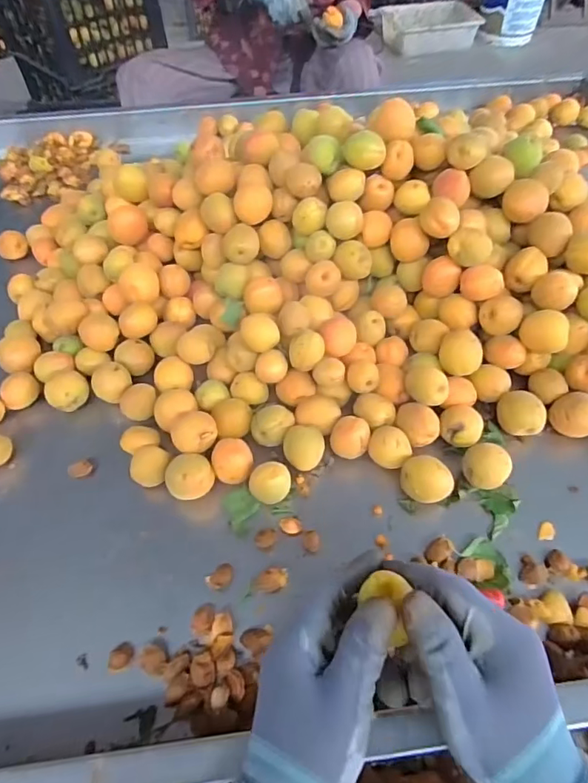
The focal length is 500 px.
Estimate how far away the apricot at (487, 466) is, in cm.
48.6
